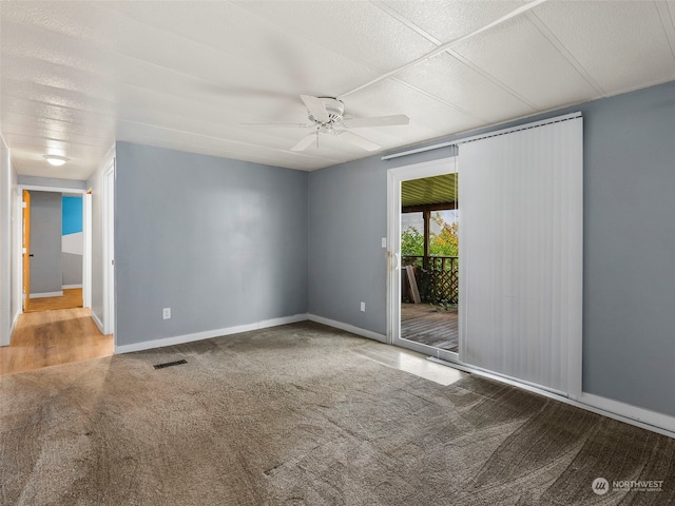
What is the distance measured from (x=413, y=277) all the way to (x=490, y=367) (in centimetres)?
393

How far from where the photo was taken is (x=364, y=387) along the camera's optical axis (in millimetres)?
2951

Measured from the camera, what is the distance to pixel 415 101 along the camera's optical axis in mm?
2604

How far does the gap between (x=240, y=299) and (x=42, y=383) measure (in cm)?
208

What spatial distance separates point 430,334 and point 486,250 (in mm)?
1762

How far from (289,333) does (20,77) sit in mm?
3424

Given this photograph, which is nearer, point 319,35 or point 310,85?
point 319,35

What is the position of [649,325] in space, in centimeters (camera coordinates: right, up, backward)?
(204, -47, -234)

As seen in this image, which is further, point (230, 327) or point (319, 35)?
point (230, 327)

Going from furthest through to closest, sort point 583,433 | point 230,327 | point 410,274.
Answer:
point 410,274 → point 230,327 → point 583,433

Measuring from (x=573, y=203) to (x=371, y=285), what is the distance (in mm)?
2307

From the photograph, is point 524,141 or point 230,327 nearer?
point 524,141

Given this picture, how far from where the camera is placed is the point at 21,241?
539cm

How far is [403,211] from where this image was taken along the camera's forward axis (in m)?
8.41

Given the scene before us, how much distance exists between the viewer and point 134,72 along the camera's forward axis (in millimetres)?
2115

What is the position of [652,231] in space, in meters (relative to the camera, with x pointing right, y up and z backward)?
(2.04, 0.14, -2.32)

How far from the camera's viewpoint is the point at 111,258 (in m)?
4.43

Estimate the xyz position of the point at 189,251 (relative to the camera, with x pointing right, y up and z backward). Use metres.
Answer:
(-1.73, 0.02, -4.17)

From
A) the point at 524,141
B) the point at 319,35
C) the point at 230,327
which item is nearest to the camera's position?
the point at 319,35

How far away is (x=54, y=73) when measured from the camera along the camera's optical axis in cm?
212

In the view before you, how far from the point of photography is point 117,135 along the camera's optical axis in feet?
11.3

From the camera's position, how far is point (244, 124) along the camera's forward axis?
3043 mm

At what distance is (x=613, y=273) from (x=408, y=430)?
1.78 meters
